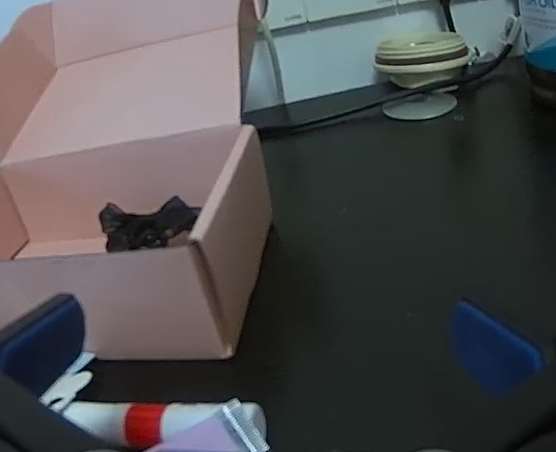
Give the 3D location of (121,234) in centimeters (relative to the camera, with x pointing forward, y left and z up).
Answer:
(28.6, 8.1, -0.5)

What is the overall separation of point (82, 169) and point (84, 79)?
8.2 cm

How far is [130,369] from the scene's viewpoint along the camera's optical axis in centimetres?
22.7

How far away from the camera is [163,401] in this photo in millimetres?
210

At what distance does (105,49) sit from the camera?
1.234 feet

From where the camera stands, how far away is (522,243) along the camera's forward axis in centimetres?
24.7

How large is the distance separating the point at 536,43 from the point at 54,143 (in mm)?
326

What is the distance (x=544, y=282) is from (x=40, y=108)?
32.2 centimetres

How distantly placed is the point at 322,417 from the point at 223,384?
1.72 inches

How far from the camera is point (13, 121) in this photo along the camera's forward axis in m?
0.341

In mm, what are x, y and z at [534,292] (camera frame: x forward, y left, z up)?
(216, -105, -29)

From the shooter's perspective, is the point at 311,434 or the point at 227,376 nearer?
the point at 311,434

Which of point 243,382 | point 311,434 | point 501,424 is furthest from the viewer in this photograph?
point 243,382

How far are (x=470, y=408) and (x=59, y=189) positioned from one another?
262 mm

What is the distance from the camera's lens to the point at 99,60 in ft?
1.224

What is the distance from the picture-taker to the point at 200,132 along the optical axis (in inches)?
11.50

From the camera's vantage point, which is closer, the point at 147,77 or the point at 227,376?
the point at 227,376

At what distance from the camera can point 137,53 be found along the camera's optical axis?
365mm

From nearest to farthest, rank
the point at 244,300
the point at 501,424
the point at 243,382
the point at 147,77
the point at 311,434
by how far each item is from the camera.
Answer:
the point at 501,424 < the point at 311,434 < the point at 243,382 < the point at 244,300 < the point at 147,77

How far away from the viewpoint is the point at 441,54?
43.2 centimetres

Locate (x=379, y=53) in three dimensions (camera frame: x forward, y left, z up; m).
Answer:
(0.462, -0.087, 0.146)

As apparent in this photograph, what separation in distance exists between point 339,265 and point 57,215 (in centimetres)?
18.1

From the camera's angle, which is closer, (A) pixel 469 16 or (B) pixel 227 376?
(B) pixel 227 376
